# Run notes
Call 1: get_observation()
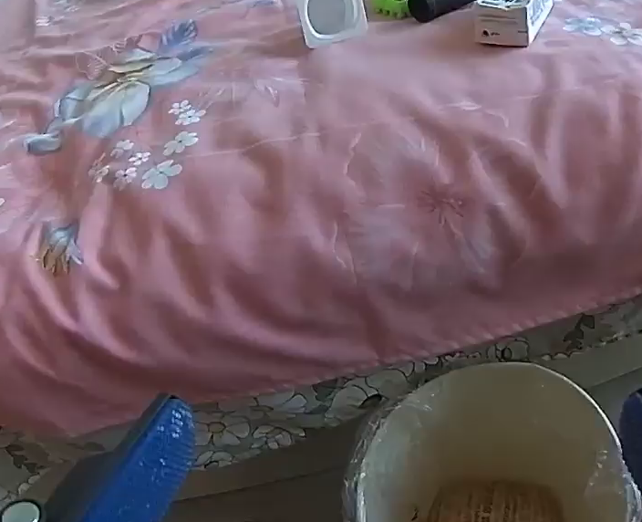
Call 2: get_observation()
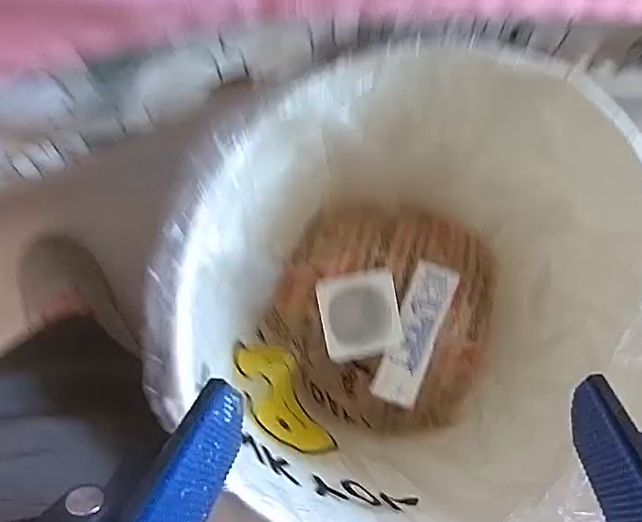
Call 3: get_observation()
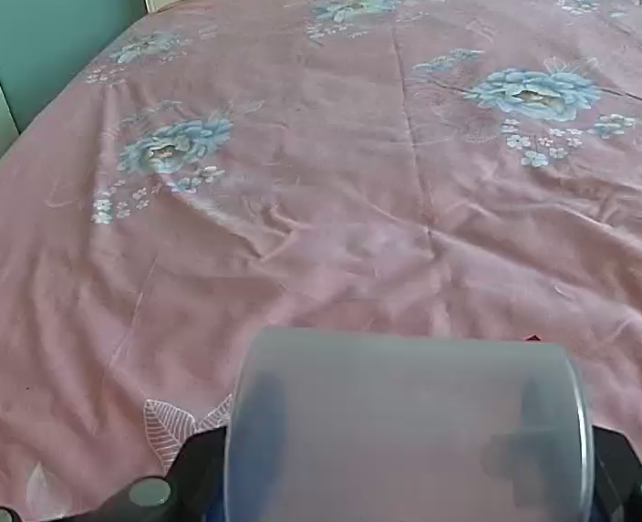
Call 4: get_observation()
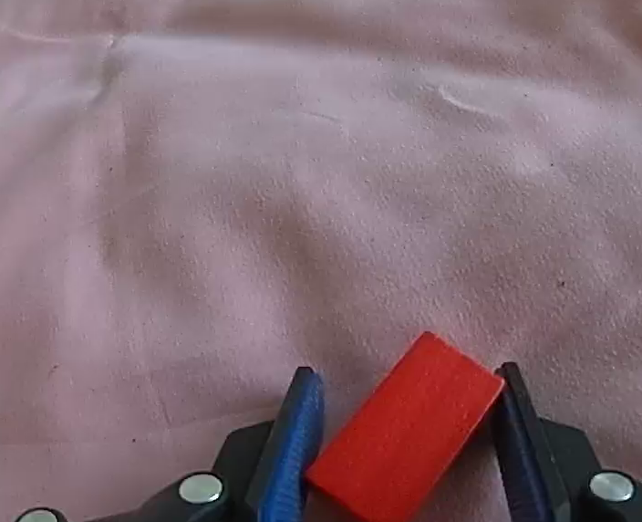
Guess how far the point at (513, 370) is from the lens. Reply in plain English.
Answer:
The point at (513, 370) appears at a camera distance of 4.2 in.
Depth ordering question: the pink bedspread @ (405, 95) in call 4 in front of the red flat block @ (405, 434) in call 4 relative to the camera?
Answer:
no
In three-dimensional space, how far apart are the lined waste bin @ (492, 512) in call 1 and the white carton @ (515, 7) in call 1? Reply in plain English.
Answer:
Taking depth into account, the lined waste bin @ (492, 512) in call 1 and the white carton @ (515, 7) in call 1 are 23.9 in apart.
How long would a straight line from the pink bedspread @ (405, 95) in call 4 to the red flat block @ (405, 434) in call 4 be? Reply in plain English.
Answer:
The straight-line distance between the pink bedspread @ (405, 95) in call 4 and the red flat block @ (405, 434) in call 4 is 4.2 in.
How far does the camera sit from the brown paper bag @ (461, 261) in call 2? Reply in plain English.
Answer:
The estimated depth of the brown paper bag @ (461, 261) in call 2 from the camera is 18.5 in.
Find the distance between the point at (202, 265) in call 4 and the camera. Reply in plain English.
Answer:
The camera sees the point at (202, 265) in call 4 at a depth of 5.7 in.
